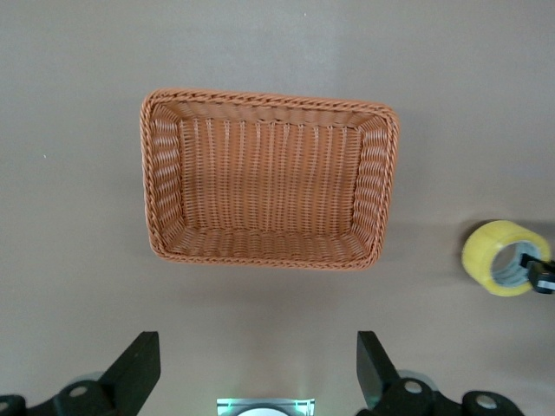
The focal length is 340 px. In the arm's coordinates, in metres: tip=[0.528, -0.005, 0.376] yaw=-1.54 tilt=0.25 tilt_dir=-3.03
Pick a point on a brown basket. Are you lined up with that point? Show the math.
Brown basket: pixel (269, 177)
Spot straight below the gripper: (267, 172)
Gap right in the picture: about 0.003 m
Gap up in the picture: about -0.007 m
Picture right, in the arm's axes = (cos(yaw), sin(yaw)) = (cos(-1.54), sin(-1.54)) = (0.031, -1.000)
Picture up, in the arm's axes = (-sin(yaw), cos(yaw)) = (1.000, 0.031)
Move = gap right * picture right + gap up * picture up = 0.003 * (0.031, -1.000) + (-0.007) * (1.000, 0.031) = (-0.007, -0.003) m
New position = tip + move = (0.528, -0.005) + (-0.007, -0.003) = (0.521, -0.008) m
Distance to move = sqrt((-0.007)^2 + (-0.003)^2) = 0.008 m
Lined up (within 0.02 m)? 0.008 < 0.02, so yes
